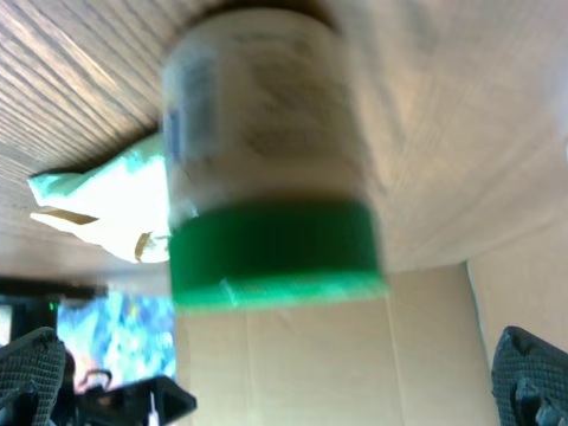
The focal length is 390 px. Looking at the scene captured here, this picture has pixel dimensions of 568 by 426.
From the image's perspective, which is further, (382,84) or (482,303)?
(482,303)

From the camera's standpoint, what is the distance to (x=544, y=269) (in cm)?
60.0

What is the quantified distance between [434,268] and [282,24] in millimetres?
931

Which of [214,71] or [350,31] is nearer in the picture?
[214,71]

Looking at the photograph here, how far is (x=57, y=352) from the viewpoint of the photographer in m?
0.09

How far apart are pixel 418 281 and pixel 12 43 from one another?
94.6 centimetres

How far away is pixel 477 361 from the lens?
3.021ft

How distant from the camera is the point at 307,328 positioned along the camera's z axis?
0.91 metres

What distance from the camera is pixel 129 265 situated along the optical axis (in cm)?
50.1

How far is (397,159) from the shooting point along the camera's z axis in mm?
242

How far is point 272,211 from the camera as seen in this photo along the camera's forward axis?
8.7 cm

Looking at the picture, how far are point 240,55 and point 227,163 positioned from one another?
0.03 m

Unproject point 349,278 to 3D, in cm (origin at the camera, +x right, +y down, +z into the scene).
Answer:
(1.5, 1.5, 9.0)

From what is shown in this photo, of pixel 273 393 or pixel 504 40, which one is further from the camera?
pixel 273 393

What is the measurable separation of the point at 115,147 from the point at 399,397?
917 millimetres

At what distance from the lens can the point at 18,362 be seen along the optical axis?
74 millimetres

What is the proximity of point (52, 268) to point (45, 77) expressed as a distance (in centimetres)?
41.6

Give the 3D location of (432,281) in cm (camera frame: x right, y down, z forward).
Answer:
(35.8, 16.5, 94.3)

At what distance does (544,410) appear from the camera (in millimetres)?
74

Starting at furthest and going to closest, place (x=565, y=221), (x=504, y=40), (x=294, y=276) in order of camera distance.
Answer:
(x=565, y=221) → (x=504, y=40) → (x=294, y=276)

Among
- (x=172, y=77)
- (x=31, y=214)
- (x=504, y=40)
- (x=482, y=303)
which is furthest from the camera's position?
(x=482, y=303)

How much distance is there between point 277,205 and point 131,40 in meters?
0.08

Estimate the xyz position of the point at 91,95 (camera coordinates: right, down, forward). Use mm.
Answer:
(-75, -46, 146)
